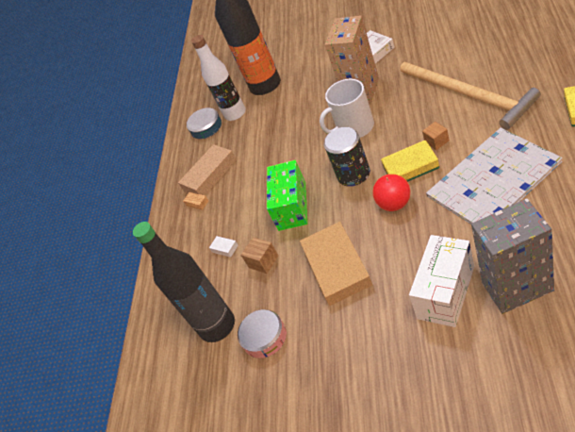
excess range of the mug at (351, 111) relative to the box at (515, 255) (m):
0.43
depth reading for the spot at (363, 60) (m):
1.45
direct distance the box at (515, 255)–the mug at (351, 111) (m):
0.56
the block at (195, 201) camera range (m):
1.46
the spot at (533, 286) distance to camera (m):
1.04
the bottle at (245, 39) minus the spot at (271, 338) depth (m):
0.40
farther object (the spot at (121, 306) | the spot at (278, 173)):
spot at (121, 306)
